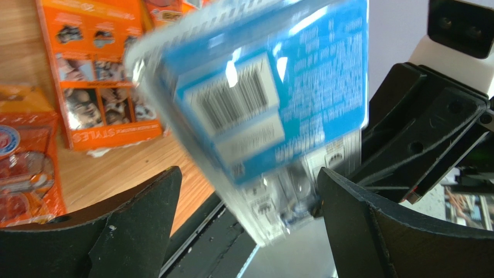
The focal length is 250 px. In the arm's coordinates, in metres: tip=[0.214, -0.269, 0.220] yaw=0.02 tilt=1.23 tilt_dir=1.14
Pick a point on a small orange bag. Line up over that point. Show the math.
Small orange bag: pixel (31, 199)
Going straight down, the gripper lands at: (249, 173)
Offset right in the picture ~ -0.064 m
Offset up in the picture ~ -0.023 m
Picture right, in the arm's axes = (cos(yaw), sin(yaw)) = (cos(0.02), sin(0.02)) = (1.000, 0.020)
Picture up, in the arm's axes = (-sin(yaw), cos(yaw)) = (-0.020, 1.000)
Move = offset right * picture right + offset up * picture up = -0.064 * (1.000, 0.020) + (-0.023) * (-0.020, 1.000) = (-0.064, -0.024) m
Goal = tip + move = (0.214, -0.269) + (-0.064, -0.024) = (0.150, -0.293) m
Distance to move = sqrt((-0.064)**2 + (-0.024)**2) = 0.068 m
Lined up to begin with (within 0.02 m)? 0.068 >= 0.02, so no
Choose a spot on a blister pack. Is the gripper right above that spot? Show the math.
Blister pack: pixel (249, 73)
Going straight down, the gripper lands at: (249, 173)
Offset right in the picture ~ -0.043 m
Offset up in the picture ~ 0.039 m
Picture right, in the arm's axes = (cos(yaw), sin(yaw)) = (cos(0.02), sin(0.02)) = (1.000, 0.020)
Picture up, in the arm's axes = (-sin(yaw), cos(yaw)) = (-0.020, 1.000)
Move = offset right * picture right + offset up * picture up = -0.043 * (1.000, 0.020) + 0.039 * (-0.020, 1.000) = (-0.044, 0.038) m
Goal = tip + move = (0.214, -0.269) + (-0.044, 0.038) = (0.170, -0.231) m
Distance to move = sqrt((-0.044)**2 + 0.038**2) = 0.058 m
Lined up (within 0.02 m)? 0.058 >= 0.02, so no
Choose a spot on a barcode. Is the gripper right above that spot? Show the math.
Barcode: pixel (230, 104)
Going straight down, the gripper lands at: (249, 173)
Offset right in the picture ~ -0.044 m
Offset up in the picture ~ 0.028 m
Picture right, in the arm's axes = (cos(yaw), sin(yaw)) = (cos(0.02), sin(0.02)) = (1.000, 0.020)
Picture up, in the arm's axes = (-sin(yaw), cos(yaw)) = (-0.020, 1.000)
Move = offset right * picture right + offset up * picture up = -0.044 * (1.000, 0.020) + 0.028 * (-0.020, 1.000) = (-0.045, 0.027) m
Goal = tip + move = (0.214, -0.269) + (-0.045, 0.027) = (0.169, -0.242) m
Distance to move = sqrt((-0.045)**2 + 0.027**2) = 0.052 m
Lined up (within 0.02 m)? 0.052 >= 0.02, so no
